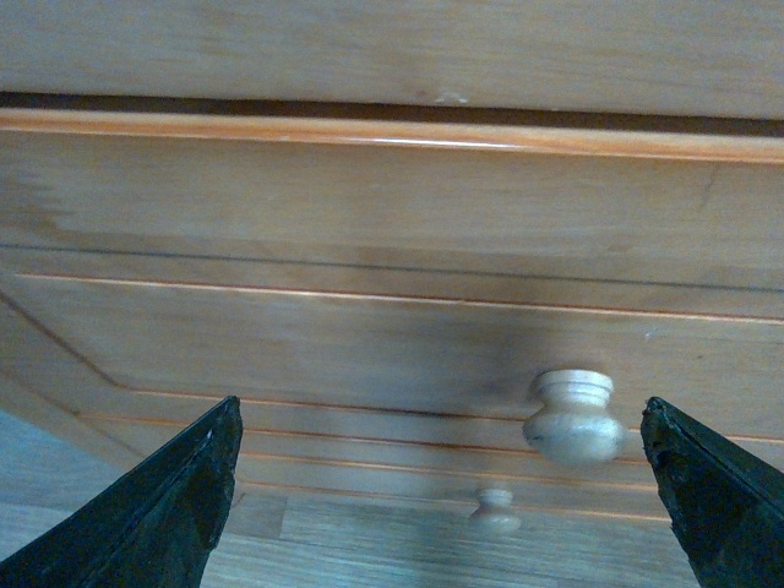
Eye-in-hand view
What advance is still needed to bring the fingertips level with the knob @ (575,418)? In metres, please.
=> about 0.006 metres
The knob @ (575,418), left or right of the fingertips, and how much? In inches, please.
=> 1.3 inches to the right
